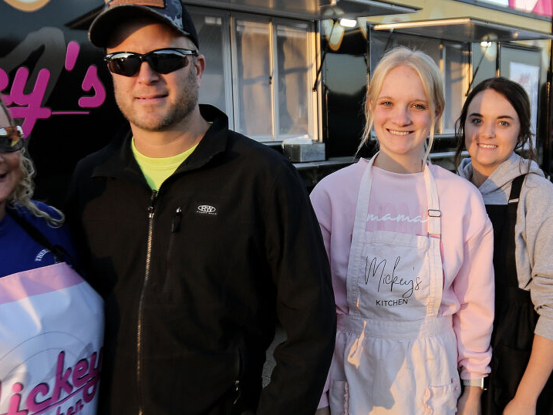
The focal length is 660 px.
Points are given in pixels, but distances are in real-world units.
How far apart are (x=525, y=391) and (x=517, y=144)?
0.79m

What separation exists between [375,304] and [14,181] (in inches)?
40.2

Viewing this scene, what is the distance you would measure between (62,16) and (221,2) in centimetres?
158

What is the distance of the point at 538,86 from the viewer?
9439mm

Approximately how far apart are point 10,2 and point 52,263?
282 centimetres

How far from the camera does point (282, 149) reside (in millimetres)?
6015

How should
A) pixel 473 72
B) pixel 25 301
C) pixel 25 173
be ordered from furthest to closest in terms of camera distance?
pixel 473 72, pixel 25 173, pixel 25 301

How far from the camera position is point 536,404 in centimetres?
200

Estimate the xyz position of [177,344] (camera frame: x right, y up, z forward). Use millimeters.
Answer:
(-224, -311, 1482)

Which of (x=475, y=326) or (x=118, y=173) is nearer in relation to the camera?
(x=118, y=173)

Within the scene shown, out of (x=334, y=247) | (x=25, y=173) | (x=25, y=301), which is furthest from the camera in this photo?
(x=334, y=247)

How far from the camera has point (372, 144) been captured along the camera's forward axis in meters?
6.03

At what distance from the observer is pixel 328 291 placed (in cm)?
154

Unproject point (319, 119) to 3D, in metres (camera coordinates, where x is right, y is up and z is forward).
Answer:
(0.40, 0.79, 6.14)

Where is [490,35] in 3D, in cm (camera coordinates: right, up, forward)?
(260, 206, 822)

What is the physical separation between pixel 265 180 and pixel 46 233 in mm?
535

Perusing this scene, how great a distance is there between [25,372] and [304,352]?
1.97 ft

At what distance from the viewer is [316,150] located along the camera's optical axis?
6.02m

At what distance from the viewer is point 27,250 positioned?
150 cm

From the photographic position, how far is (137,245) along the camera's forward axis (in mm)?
1550

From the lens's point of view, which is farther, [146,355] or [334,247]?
[334,247]

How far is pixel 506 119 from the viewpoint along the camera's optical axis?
6.92 ft
